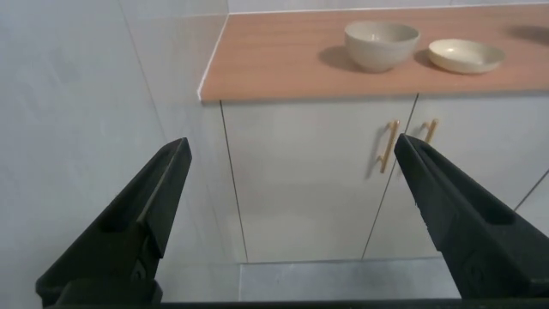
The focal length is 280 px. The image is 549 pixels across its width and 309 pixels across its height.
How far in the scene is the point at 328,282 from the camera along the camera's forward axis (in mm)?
1001

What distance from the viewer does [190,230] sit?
17.04 inches

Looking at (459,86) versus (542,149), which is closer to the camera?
(459,86)

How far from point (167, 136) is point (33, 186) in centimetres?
18.7

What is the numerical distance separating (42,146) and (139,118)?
113mm

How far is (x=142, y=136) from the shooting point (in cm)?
27.4

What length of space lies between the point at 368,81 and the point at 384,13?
1.808 ft

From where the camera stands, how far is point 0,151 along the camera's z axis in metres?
0.134

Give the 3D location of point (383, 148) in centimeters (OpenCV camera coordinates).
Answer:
(24.8, -1.8, 62.9)

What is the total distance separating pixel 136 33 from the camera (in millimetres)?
262

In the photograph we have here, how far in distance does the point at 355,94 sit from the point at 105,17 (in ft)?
1.352

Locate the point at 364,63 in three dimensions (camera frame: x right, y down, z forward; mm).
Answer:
(177, -182, 546)

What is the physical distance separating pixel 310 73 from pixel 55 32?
439mm

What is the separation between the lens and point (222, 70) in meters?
0.540

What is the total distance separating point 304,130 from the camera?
576 millimetres

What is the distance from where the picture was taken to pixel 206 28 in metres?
0.526

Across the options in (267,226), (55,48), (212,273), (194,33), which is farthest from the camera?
(267,226)

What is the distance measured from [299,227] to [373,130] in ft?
1.212

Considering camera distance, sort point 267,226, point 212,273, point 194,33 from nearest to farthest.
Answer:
point 194,33, point 212,273, point 267,226

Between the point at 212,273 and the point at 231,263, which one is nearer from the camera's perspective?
the point at 212,273

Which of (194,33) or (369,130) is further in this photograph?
(369,130)

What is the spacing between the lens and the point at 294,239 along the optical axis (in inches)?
33.83

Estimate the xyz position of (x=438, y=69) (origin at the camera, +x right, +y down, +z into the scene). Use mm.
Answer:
(334, -178, 561)
